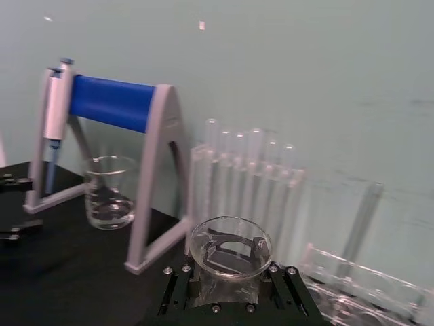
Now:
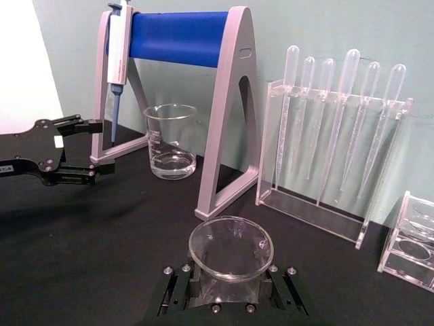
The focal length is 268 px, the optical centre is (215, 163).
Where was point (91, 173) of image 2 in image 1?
[15, 236]
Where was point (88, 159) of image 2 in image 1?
[21, 210]
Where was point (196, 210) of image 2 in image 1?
[125, 264]
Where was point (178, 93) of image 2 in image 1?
[120, 144]
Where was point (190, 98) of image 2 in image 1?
[131, 149]
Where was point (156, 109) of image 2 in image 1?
[96, 160]
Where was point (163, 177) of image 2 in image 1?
[100, 227]
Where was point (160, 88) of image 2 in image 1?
[103, 138]
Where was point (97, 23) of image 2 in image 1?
[43, 72]
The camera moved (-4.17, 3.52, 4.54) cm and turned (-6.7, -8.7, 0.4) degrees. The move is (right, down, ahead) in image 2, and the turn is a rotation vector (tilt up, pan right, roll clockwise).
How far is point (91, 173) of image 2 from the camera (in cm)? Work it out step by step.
Match in image 1: (15, 236)
Lens distortion: small
Corrected for the turn = (15, 236) rotated by (6.7, 8.7, -0.4) degrees = (76, 199)
Disparity in y = 199 - 173 = 26 px
Pixels from centre = 199 - 163 = 36 px
Depth = (focal length * move down - pixels from centre * move ahead) / disparity = (268 * 3.52 - 36 * 4.54) / 26 = (943.36 - 163.44) / 26 = 779.92 / 26 = 30.0 cm
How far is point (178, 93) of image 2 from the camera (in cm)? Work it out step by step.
Match in image 1: (120, 144)
Lens distortion: small
Corrected for the turn = (120, 144) rotated by (6.7, 8.7, -0.4) degrees = (163, 114)
Disparity in y = 114 - 93 = 21 px
Pixels from centre = 114 - 163 = -49 px
Depth = (focal length * move down - pixels from centre * move ahead) / disparity = (268 * 3.52 - (-49) * 4.54) / 21 = (943.36 - (-222.46)) / 21 = 1165.82 / 21 = 55.5 cm
